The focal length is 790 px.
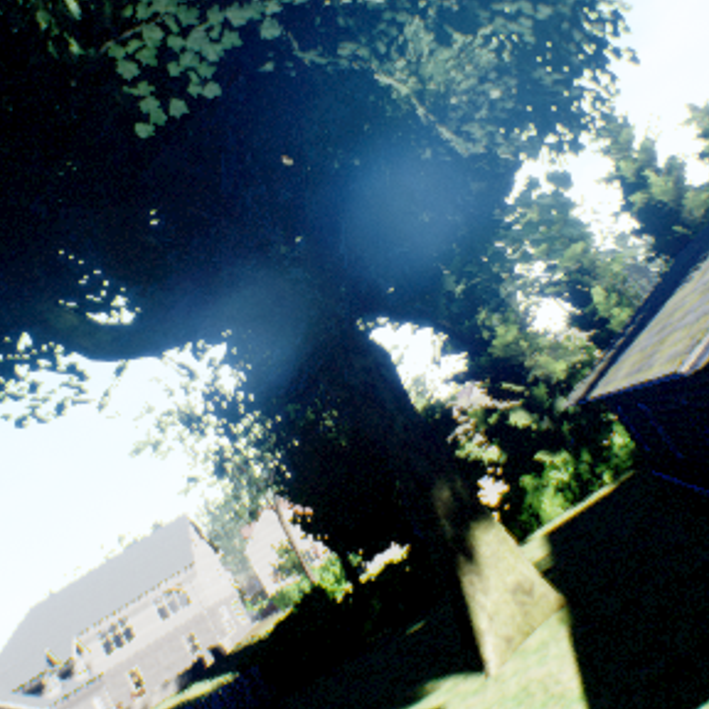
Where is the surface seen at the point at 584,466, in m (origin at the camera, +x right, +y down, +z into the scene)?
(9.33, 4.38, 33.17)

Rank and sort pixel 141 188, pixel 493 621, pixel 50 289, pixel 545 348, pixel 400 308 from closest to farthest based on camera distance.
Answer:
pixel 141 188
pixel 493 621
pixel 50 289
pixel 400 308
pixel 545 348

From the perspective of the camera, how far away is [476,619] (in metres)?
17.9

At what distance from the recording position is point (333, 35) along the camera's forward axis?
37.1ft

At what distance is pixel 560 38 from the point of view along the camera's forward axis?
19.1 metres

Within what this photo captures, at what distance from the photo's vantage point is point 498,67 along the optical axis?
16864mm

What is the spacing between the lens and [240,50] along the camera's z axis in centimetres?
1098

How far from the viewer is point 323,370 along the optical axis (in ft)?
65.4

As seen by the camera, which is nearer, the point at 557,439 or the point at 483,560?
the point at 483,560

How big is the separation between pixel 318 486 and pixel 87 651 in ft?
110

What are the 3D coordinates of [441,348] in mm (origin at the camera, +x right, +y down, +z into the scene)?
(3304, -378, 30441)

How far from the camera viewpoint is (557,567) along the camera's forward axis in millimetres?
23509

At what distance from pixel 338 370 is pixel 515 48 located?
8.94 m

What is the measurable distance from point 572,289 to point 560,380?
4.30 m

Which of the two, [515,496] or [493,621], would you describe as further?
[515,496]

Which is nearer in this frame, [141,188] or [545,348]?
[141,188]

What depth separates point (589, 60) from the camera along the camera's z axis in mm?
18757

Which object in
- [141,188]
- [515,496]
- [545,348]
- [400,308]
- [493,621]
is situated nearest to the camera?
[141,188]

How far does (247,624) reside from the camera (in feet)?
236

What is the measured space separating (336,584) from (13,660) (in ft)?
84.4

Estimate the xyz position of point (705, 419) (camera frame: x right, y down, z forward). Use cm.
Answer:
(666, 115, 1550)

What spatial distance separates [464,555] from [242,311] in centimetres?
815

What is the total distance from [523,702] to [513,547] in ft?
16.4
